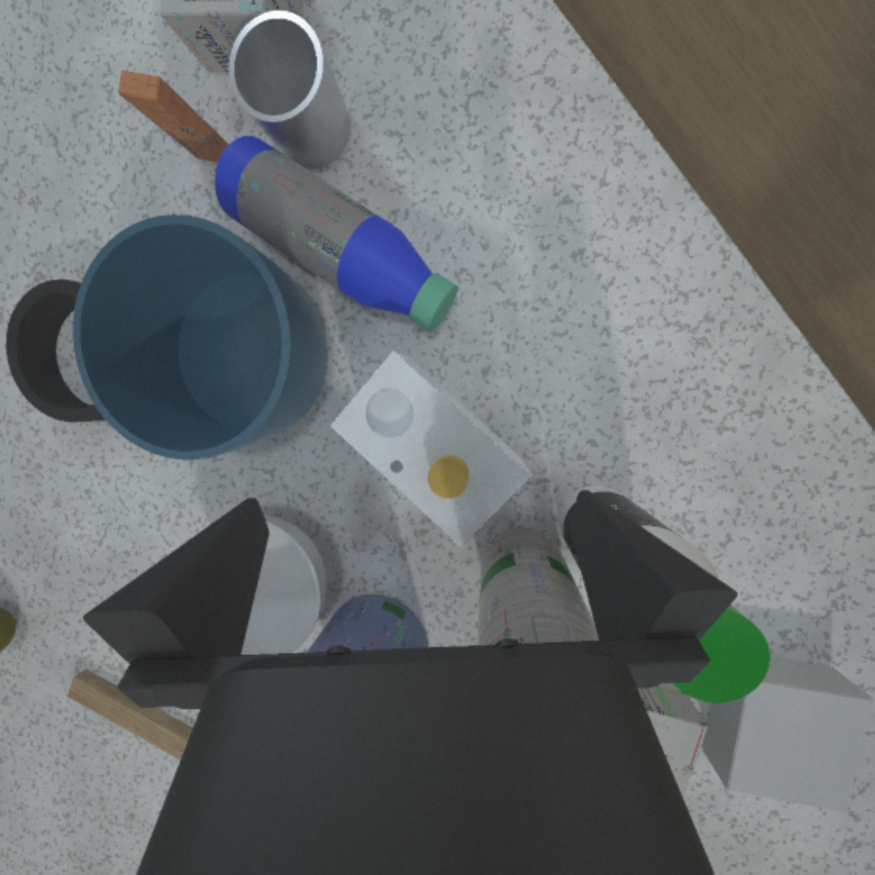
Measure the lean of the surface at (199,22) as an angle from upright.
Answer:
1 deg.
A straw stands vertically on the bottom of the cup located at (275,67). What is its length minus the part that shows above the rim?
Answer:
4.3 centimetres.
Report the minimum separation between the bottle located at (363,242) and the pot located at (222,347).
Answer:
0.8 centimetres.
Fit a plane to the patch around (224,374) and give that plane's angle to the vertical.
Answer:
90 deg.
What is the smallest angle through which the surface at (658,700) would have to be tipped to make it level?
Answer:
90 deg.
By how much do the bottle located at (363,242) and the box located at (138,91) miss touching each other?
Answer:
3.6 centimetres.
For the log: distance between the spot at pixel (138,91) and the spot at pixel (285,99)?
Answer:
7.7 centimetres.
